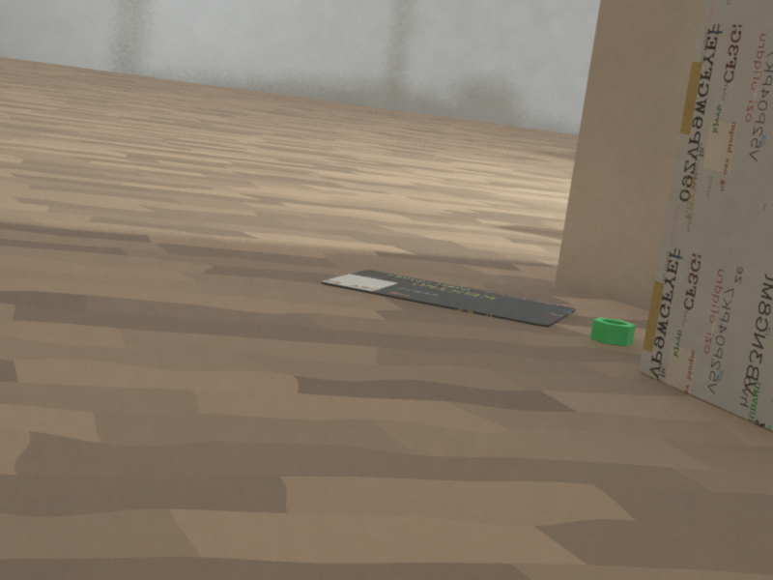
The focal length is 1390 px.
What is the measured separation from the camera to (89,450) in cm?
26.4

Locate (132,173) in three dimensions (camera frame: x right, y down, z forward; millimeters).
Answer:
(-152, -70, 835)

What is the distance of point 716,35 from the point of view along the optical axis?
39.9cm

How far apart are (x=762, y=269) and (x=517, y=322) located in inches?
5.02

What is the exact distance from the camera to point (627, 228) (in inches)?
22.53

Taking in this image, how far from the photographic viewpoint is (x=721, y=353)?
38.7 centimetres

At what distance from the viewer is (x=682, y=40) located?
55.2 cm

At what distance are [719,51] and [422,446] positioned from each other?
16.4 centimetres

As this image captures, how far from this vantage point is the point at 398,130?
2.172 meters

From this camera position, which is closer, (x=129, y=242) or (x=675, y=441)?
(x=675, y=441)

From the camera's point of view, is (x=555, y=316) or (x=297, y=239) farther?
(x=297, y=239)

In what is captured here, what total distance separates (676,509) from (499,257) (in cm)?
39.6

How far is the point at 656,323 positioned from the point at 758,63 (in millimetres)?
83

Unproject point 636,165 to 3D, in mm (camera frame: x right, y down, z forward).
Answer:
(102, -51, 569)

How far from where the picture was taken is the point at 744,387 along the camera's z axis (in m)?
0.377

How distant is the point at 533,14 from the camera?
12.200 ft

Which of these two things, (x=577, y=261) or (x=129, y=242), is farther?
(x=577, y=261)
